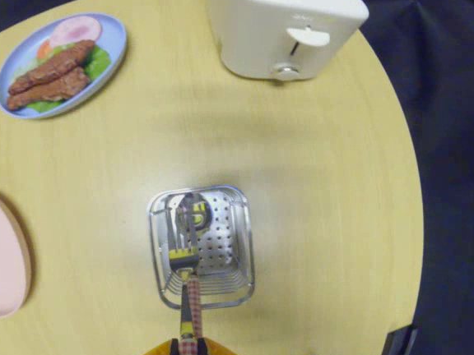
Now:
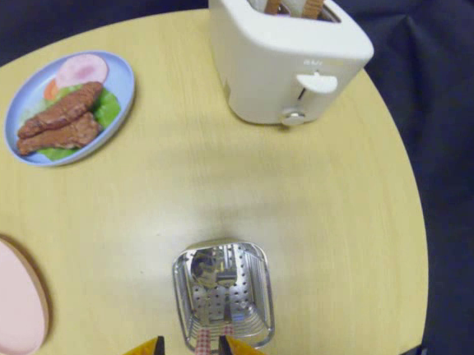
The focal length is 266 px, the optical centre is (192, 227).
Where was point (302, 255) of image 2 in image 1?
[290, 213]
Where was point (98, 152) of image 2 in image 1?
[86, 103]
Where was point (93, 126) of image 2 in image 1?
[82, 79]
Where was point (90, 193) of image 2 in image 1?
[76, 144]
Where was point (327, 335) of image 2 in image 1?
[313, 301]
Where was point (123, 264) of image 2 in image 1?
[105, 214]
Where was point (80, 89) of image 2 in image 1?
[72, 47]
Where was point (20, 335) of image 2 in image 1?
[2, 293]
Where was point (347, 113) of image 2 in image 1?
[345, 76]
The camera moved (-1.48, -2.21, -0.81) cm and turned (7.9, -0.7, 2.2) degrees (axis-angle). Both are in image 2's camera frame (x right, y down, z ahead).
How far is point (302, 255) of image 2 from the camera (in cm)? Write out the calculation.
Same point in image 1: (290, 213)
Lens distortion: too large to triangulate
Depth ≈ 29.4 cm
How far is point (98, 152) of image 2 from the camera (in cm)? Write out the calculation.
Same point in image 1: (86, 103)
Lens distortion: too large to triangulate
Depth ≈ 31.1 cm
